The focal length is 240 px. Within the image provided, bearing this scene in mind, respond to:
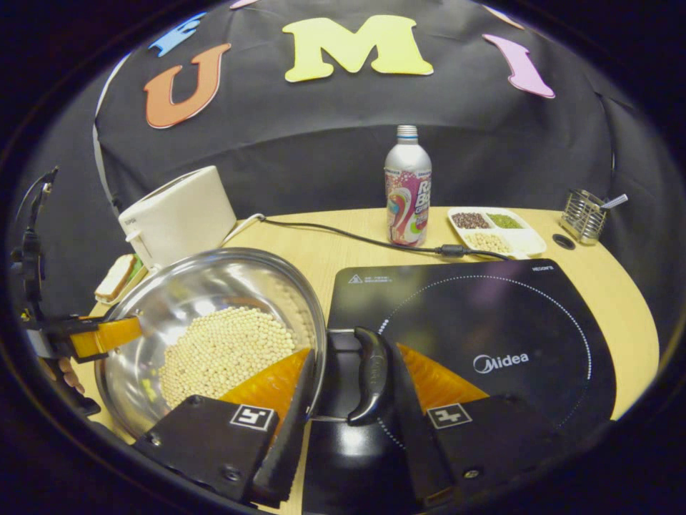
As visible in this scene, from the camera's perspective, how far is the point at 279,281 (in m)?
0.215

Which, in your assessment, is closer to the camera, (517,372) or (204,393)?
(517,372)

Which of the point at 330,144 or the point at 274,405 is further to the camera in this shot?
the point at 330,144

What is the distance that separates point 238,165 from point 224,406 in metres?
0.603

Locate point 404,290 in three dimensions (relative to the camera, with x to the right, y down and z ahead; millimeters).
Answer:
(61, 37, 217)

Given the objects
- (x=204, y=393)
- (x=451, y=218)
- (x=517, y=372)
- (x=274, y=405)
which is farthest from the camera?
(x=451, y=218)

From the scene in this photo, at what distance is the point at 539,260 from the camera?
21.0cm

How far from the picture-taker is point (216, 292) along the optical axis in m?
0.244

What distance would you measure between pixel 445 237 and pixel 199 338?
393 millimetres

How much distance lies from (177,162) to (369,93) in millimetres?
563

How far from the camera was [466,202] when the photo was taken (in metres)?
0.548

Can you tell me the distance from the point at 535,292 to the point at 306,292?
231 mm

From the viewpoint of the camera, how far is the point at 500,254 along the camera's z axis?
0.885 ft

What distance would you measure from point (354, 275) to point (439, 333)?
4.60 inches

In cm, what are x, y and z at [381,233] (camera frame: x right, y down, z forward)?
(6.8, -4.7, 39.4)

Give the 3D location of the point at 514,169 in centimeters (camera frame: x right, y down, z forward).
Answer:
(46.9, -28.0, 45.0)

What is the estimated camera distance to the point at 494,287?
196mm

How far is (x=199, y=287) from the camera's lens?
9.47 inches

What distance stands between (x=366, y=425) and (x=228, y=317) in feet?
0.644

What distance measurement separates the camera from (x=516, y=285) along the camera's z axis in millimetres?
190

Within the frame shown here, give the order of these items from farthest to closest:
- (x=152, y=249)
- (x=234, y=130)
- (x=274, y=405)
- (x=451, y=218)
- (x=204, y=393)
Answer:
(x=234, y=130) > (x=451, y=218) > (x=152, y=249) > (x=204, y=393) > (x=274, y=405)

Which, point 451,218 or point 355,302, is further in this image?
point 451,218

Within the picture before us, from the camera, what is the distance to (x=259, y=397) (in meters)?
0.082
